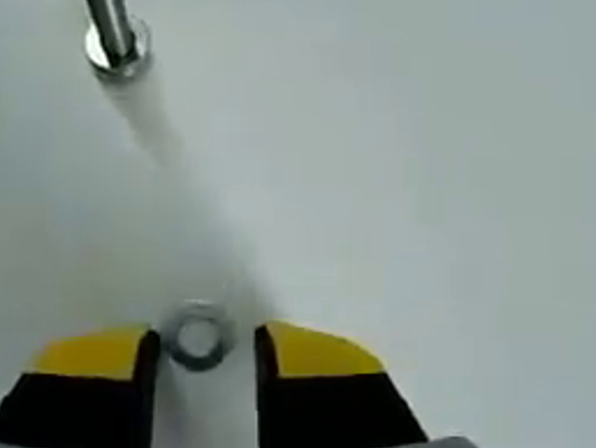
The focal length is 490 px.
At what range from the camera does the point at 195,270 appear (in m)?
0.132

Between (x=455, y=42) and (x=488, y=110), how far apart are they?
0.088 ft

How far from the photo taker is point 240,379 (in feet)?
0.426

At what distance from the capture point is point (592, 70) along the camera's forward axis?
17.6 cm

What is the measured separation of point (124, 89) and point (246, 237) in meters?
0.058

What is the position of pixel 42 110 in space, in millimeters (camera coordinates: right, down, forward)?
(-76, -33, 131)

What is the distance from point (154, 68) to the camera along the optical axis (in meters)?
0.140

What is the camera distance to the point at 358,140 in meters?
0.148

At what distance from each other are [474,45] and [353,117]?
5.9cm

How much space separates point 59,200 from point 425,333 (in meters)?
0.114

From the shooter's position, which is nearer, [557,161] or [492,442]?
[492,442]

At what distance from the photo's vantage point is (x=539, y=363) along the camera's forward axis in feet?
0.486

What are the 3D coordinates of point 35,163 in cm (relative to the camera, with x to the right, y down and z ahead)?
(-7.6, -1.6, 12.8)

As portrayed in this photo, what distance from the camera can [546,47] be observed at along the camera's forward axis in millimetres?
173

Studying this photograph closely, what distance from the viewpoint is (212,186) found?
0.137m

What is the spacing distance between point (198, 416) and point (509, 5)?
18.3 centimetres

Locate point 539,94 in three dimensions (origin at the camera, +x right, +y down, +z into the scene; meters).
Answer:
(0.094, -0.043, 0.167)

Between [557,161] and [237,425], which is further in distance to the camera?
[557,161]

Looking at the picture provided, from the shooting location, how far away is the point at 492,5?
17.1 cm

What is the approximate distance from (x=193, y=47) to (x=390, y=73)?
0.065 m

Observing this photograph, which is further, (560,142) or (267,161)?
(560,142)
